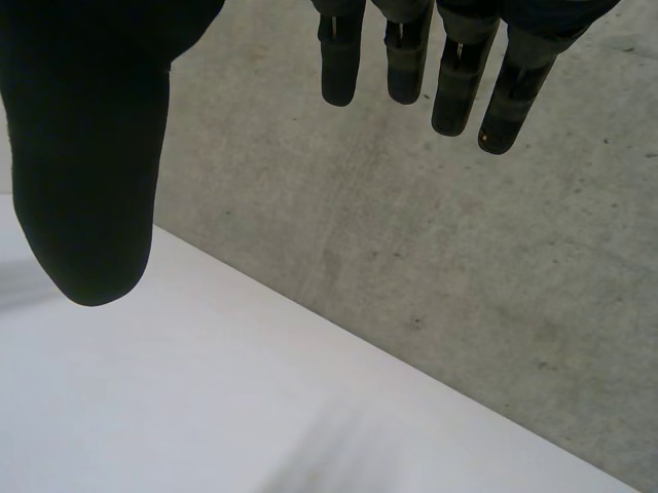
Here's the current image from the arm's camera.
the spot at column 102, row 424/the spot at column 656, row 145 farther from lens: spot at column 656, row 145
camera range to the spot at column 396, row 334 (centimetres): 72
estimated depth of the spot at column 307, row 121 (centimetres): 74
